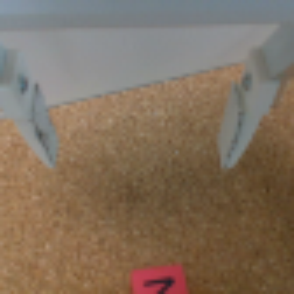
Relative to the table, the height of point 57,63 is 43 mm.
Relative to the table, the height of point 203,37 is 44 mm.
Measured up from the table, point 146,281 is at 35 mm.
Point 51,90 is 17 mm above the table.
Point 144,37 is 56 mm above the table.
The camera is 285 mm above the table.
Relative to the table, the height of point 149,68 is 19 mm.
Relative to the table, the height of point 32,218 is 0 mm.
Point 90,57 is 44 mm above the table.
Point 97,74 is 25 mm above the table.
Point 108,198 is 0 mm above the table.
